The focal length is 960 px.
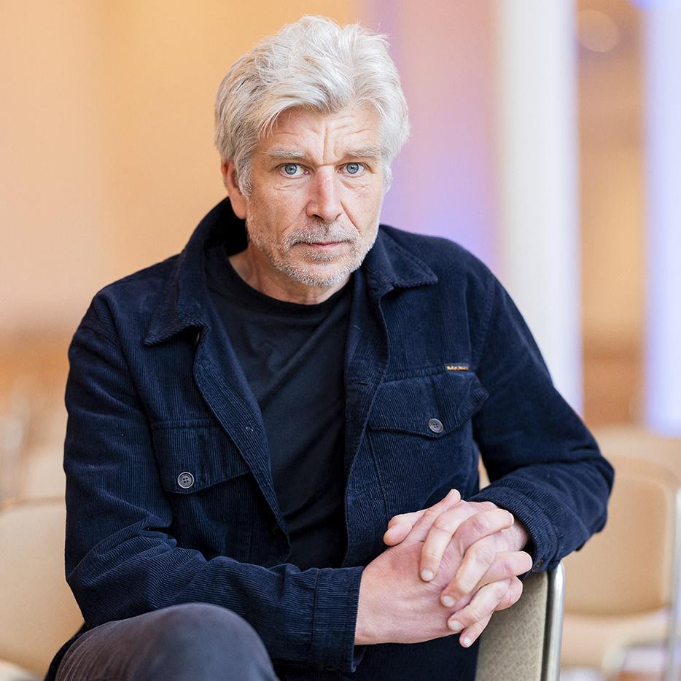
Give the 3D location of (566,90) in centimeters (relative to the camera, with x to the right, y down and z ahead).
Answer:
(100, -111, 427)

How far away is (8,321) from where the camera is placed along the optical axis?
575cm

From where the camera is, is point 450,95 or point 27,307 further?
point 27,307

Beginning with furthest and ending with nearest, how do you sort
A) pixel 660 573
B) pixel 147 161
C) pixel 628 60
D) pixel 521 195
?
pixel 628 60 > pixel 147 161 > pixel 521 195 > pixel 660 573

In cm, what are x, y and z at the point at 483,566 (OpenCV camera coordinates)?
(19, 30, 128)

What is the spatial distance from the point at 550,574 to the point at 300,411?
1.51ft

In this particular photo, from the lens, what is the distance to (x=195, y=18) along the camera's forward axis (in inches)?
214

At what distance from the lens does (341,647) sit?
49.1 inches

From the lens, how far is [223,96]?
1541 mm

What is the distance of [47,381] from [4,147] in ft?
4.65

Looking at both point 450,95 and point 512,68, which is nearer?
point 512,68

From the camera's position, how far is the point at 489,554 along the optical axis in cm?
129

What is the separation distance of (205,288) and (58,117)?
4.70 meters

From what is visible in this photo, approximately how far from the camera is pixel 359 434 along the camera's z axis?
1.48 m

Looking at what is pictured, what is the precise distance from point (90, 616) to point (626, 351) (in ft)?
26.2

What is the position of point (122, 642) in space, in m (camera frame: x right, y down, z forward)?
(-0.25, 0.35, 1.10)

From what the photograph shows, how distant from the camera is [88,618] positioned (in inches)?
53.4

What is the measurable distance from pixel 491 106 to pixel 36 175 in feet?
10.8

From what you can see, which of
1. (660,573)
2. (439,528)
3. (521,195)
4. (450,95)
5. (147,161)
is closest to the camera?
(439,528)

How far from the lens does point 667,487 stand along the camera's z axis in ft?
7.09

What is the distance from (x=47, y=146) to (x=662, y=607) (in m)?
4.71

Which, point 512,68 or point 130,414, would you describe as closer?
point 130,414

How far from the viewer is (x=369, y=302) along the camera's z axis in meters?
1.61
